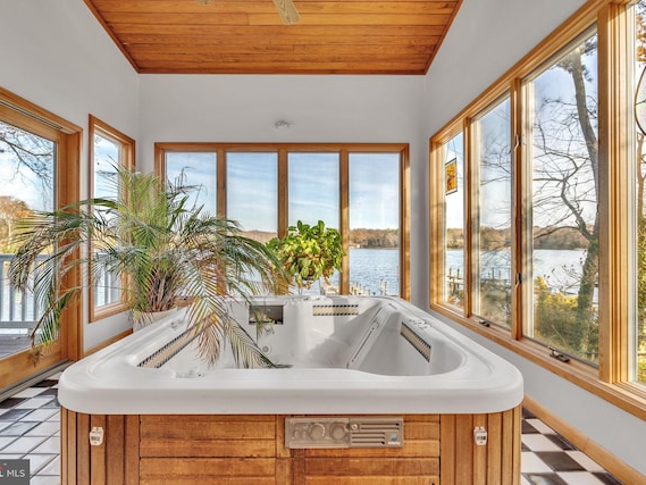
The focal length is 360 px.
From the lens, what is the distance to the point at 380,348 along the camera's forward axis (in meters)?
2.20

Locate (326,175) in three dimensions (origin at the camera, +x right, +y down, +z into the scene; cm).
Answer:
(4, -74, 405)

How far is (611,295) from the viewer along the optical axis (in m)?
1.59

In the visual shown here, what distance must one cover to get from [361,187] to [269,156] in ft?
3.54

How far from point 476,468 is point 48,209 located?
10.1 ft

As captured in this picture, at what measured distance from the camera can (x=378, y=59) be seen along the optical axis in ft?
12.4

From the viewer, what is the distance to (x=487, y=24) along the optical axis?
2603 millimetres

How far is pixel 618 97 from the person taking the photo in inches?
62.4

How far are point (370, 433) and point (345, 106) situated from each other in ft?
11.8

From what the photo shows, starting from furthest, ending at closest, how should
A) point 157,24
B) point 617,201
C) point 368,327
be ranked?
point 157,24 > point 368,327 > point 617,201

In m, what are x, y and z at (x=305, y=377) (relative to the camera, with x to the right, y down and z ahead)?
(-0.05, 0.38, 1.01)

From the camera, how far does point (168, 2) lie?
3.09 m

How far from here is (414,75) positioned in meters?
3.98

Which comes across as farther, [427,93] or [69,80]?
[427,93]

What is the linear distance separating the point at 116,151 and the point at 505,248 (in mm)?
3616

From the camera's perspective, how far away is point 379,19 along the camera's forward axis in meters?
3.33

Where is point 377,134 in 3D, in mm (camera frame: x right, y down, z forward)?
(592, -1176, 3992)

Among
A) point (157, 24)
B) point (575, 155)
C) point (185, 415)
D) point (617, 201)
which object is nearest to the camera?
point (185, 415)

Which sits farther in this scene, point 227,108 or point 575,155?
point 227,108

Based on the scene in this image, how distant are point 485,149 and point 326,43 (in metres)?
1.88

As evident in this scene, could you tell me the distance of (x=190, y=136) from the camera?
3.91m

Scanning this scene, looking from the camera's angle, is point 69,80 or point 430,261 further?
point 430,261

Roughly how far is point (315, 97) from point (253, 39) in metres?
0.83
